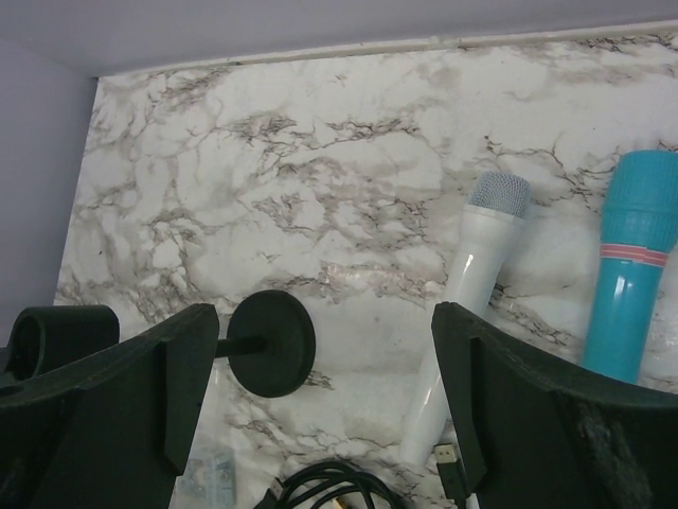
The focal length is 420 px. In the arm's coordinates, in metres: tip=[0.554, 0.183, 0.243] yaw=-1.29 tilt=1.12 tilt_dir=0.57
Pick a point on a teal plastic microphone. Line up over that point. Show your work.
Teal plastic microphone: at (639, 233)
Where the gripper would land: (474, 319)
Error right in the image ≈ 0.113 m
Error up in the image ≈ 0.050 m
Image right, in the arm's axes = (cos(yaw), sin(yaw)) = (cos(-1.29), sin(-1.29)) = (0.277, -0.961)
Image up, in the arm's axes = (-sin(yaw), cos(yaw)) = (0.961, 0.277)
Move = error right × image right + error up × image up = 0.113 × (0.277, -0.961) + 0.050 × (0.961, 0.277) = (0.079, -0.095) m
New position = tip + move = (0.554, 0.183) + (0.079, -0.095) = (0.633, 0.088) m
Length of the move = √(0.079² + (-0.095)²) = 0.124 m
Already lined up (within 0.02 m)? 0.124 ≥ 0.02, so no
